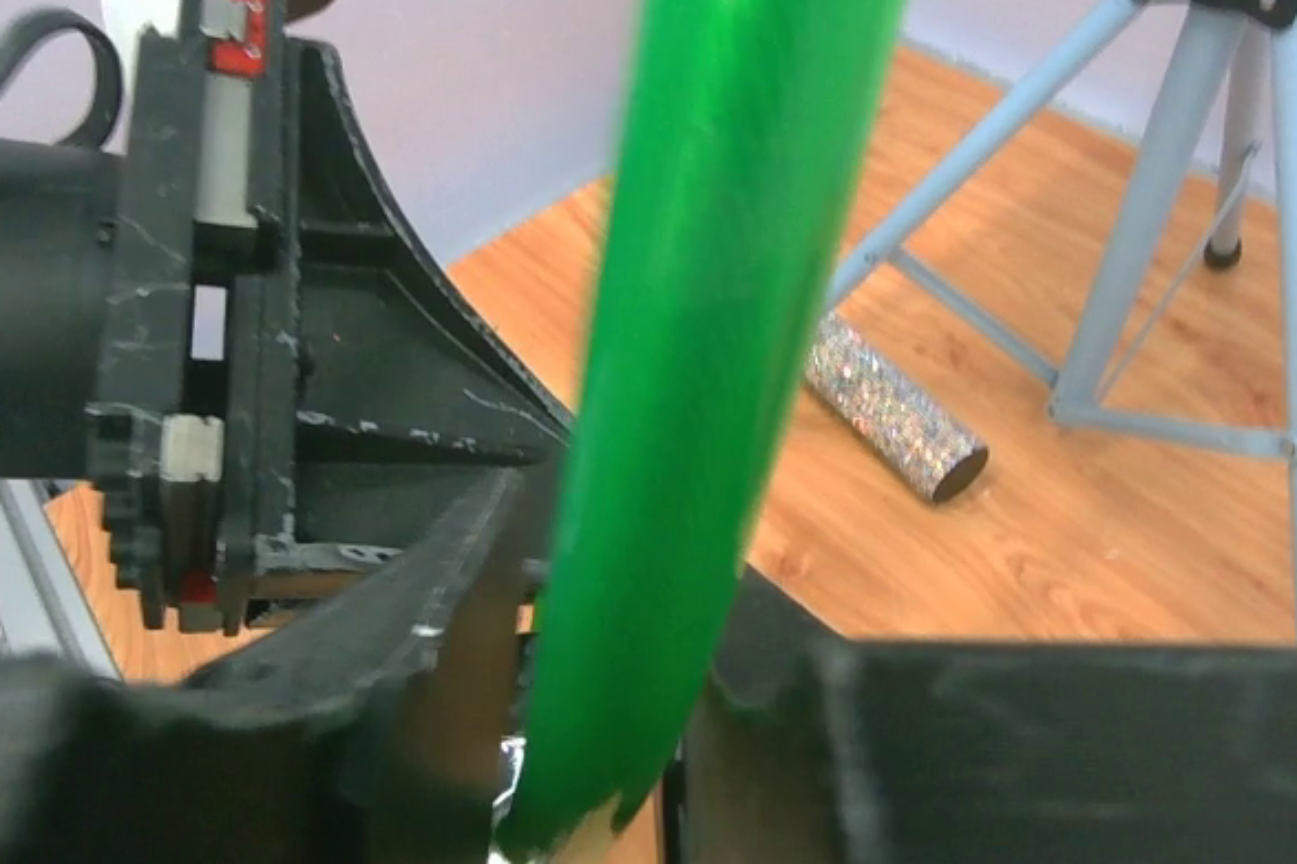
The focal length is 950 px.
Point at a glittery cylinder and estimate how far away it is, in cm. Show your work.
Location: (860, 385)
Edges: (862, 436), (914, 382)
Apparent size = sqrt((914 - 862)^2 + (436 - 382)^2) = 75 px
Physical size: about 3.9 cm
Depth = focal length * physical size / apparent size = 950 * 3.9 / 75 = 49.4 cm
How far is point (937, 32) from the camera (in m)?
0.769
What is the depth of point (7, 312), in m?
0.133
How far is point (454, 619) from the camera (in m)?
0.093
